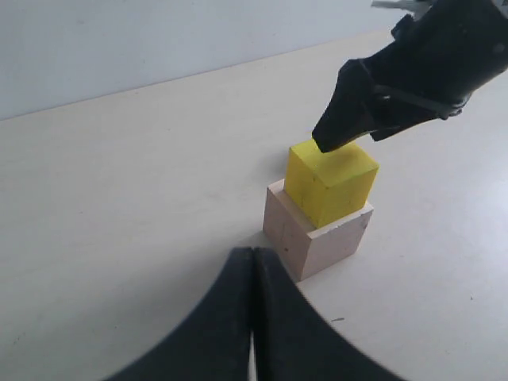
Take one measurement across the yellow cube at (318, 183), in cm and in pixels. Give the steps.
Physical size ≈ 8.1 cm
Edges: (285, 181), (370, 188)
Size in the image = √((370 - 285)² + (188 - 181)²) = 85 px
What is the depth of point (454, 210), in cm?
50.8
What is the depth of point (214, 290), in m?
0.09
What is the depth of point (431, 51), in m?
0.24
